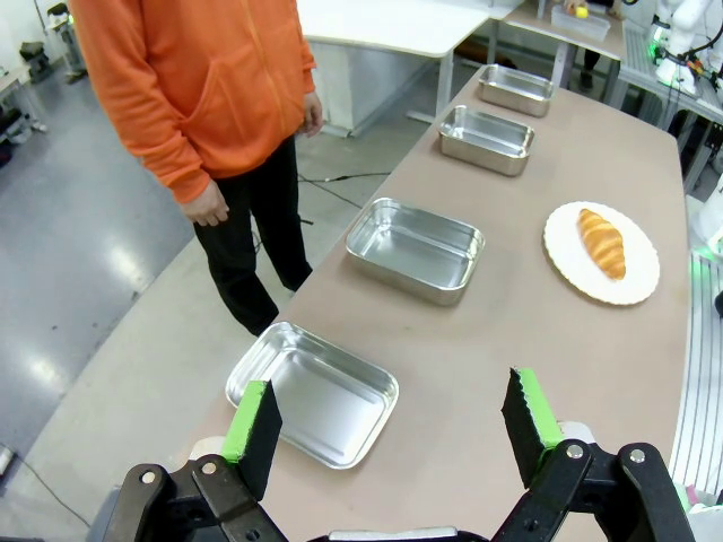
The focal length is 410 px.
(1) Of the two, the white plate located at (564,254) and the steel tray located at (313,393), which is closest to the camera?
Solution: The steel tray
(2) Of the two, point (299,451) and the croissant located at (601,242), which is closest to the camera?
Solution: Point (299,451)
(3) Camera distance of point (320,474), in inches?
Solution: 17.3 in
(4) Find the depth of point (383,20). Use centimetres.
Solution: 130.4 cm
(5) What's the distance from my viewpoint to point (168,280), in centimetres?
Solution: 175.9 cm
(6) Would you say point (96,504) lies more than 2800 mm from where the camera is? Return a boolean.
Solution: False
